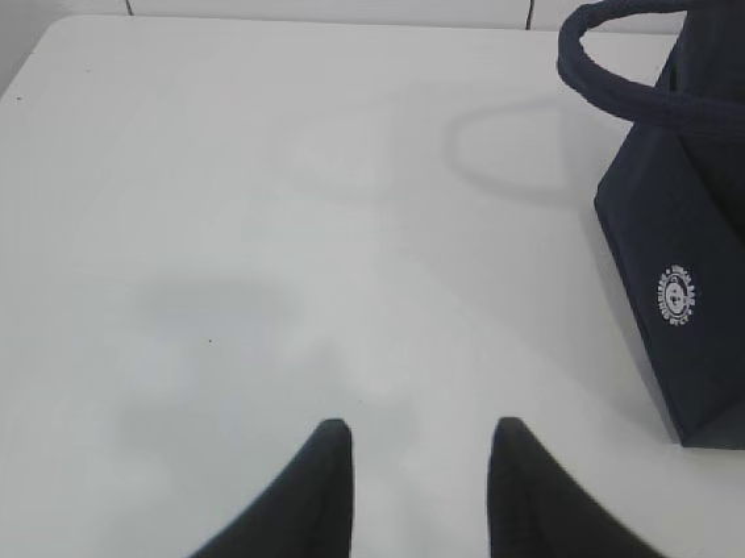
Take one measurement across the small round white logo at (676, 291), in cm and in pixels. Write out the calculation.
Physical size ≈ 2.6 cm
Opposite edges: (676, 265), (676, 325)
Apparent size = 325 - 265 = 60 px
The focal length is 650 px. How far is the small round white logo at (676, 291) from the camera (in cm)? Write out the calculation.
Distance = focal length · physical size / apparent size = 650 · 2.6 / 60 = 28.2 cm
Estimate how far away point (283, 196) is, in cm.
38.5
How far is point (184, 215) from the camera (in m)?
0.37
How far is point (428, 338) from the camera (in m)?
0.32
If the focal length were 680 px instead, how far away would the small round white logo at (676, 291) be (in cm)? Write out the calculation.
Distance = focal length · physical size / apparent size = 680 · 2.6 / 60 = 29.5 cm
